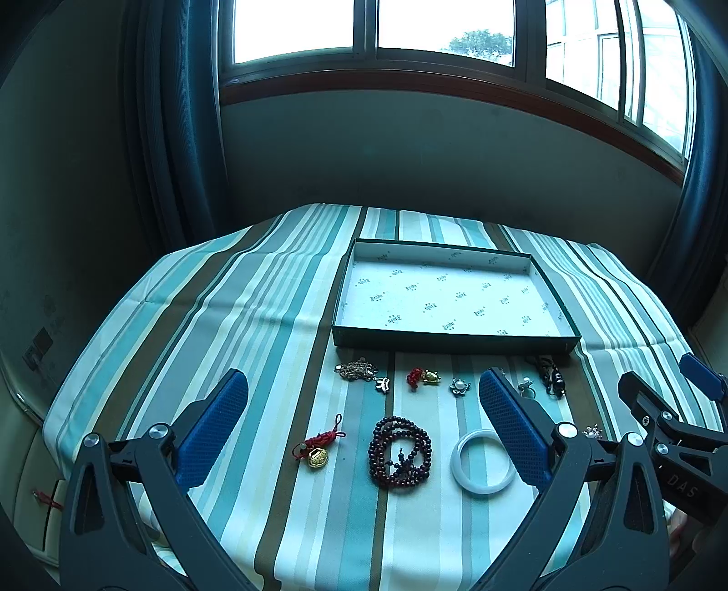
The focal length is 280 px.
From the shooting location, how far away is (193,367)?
0.297m

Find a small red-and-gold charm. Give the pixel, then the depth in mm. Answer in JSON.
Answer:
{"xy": [423, 377], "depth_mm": 298}

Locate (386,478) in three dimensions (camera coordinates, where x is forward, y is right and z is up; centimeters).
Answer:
(20.5, 2.0, -15.9)

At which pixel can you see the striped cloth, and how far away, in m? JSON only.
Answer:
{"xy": [255, 318], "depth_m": 0.367}

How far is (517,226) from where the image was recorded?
35.00 inches

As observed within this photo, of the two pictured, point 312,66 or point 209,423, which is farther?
point 312,66

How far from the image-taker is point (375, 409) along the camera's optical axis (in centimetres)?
27.1

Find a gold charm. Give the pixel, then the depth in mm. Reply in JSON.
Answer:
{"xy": [316, 447], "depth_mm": 227}

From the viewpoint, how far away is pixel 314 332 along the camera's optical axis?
13.84 inches

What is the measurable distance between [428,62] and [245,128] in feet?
2.139

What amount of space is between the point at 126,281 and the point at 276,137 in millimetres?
699

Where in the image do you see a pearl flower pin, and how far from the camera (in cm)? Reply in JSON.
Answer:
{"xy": [460, 386], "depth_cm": 28.3}

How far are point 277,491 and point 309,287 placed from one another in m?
0.293

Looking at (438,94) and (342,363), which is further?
(438,94)

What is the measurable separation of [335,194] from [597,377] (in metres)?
0.897

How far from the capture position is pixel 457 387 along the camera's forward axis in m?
0.283

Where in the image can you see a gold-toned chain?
(359, 369)

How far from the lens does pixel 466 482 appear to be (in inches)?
7.87

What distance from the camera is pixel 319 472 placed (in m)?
0.216

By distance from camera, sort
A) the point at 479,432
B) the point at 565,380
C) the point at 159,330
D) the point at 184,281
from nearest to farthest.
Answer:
the point at 479,432 → the point at 565,380 → the point at 159,330 → the point at 184,281

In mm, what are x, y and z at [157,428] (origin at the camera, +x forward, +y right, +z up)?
(63, -64, -42)

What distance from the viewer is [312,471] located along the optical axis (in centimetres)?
21.6

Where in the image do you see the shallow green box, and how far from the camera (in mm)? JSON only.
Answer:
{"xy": [455, 338], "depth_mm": 302}
